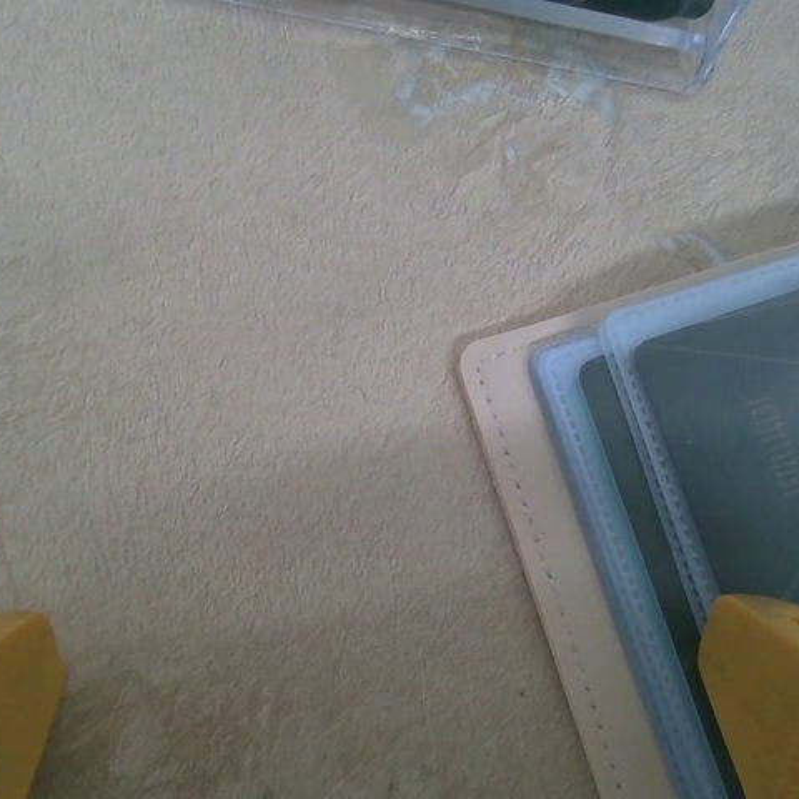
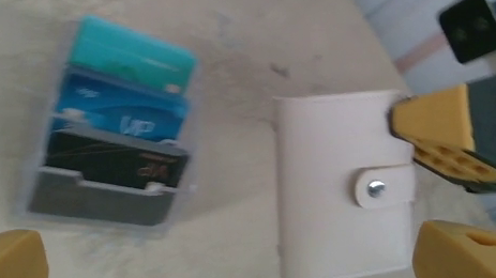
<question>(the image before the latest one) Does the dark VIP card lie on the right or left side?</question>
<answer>right</answer>
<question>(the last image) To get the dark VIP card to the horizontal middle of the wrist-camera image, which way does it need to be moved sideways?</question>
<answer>right</answer>
